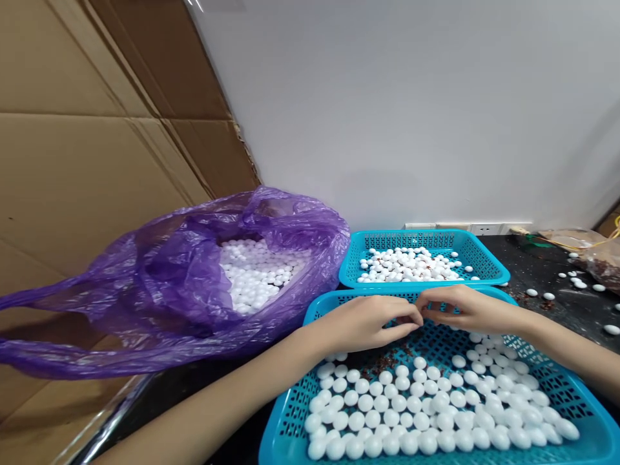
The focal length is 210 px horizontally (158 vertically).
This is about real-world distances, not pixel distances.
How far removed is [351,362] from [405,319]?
93mm

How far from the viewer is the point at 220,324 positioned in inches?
11.50

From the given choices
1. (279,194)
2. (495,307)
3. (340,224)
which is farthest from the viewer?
(279,194)

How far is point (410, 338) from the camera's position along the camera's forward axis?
26.4 cm

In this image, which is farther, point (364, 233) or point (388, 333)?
point (364, 233)

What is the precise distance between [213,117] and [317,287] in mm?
414

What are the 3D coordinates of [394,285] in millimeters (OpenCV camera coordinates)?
(132, 115, 313)

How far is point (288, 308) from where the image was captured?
29.7 cm

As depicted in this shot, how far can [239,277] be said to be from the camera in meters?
0.440

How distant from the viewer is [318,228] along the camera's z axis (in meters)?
0.379

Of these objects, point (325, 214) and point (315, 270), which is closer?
point (315, 270)

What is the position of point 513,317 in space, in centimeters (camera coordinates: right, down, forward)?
(20.9, 12.3, 16.4)

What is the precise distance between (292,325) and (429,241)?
350mm

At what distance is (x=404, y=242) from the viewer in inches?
17.65

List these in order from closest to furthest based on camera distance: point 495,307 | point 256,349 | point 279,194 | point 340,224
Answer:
point 495,307, point 256,349, point 340,224, point 279,194

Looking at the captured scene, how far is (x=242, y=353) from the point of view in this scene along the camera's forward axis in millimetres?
293

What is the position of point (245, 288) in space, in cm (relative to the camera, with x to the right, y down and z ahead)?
(-10.4, 13.0, 42.5)

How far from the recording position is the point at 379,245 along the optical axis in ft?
1.522

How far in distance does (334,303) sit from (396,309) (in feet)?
0.362

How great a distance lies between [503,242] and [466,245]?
167 millimetres

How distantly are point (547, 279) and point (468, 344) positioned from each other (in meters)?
0.262

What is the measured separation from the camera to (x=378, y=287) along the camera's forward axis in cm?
32.5
